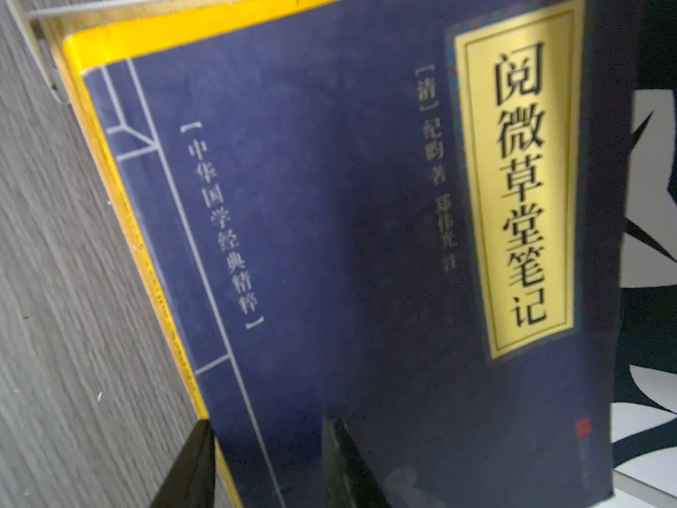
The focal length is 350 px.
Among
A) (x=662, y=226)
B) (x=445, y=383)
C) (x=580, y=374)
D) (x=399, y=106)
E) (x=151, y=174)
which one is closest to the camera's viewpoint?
(x=151, y=174)

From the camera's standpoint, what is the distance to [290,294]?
87 millimetres

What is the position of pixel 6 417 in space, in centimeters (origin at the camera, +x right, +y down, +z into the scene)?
(-11.5, 5.4, 10.6)

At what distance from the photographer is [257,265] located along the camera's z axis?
0.270 ft

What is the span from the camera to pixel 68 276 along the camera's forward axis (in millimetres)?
115

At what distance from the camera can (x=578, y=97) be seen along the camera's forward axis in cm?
10.8

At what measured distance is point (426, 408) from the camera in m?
0.112

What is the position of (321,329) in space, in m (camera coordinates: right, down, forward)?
(-0.005, 0.018, 0.092)

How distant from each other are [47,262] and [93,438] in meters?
0.065

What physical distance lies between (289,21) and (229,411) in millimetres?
88

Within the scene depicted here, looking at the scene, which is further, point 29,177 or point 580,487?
point 580,487

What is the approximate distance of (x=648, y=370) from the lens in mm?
291

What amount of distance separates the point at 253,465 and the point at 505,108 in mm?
111

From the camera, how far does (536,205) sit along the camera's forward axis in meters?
0.114

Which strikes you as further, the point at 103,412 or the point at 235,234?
the point at 103,412

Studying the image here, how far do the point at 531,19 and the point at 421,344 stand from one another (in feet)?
0.280

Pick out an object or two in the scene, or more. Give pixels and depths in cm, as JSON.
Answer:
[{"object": "navy book", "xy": [339, 217], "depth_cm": 9.1}]

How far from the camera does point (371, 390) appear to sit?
3.99 inches
